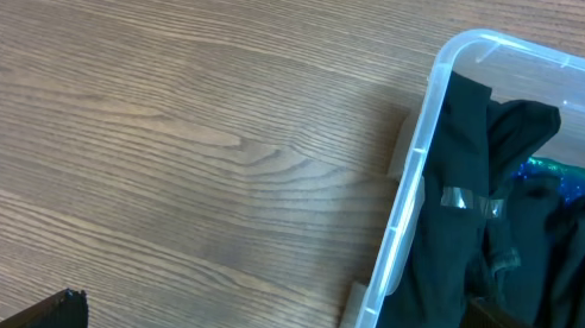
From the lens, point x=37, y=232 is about 36 centimetres away.
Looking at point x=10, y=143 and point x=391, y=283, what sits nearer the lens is point x=391, y=283.
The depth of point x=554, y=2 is 41 centimetres.
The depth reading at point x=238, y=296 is 36 centimetres.
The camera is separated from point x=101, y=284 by 36 centimetres.
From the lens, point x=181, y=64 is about 39 centimetres away.
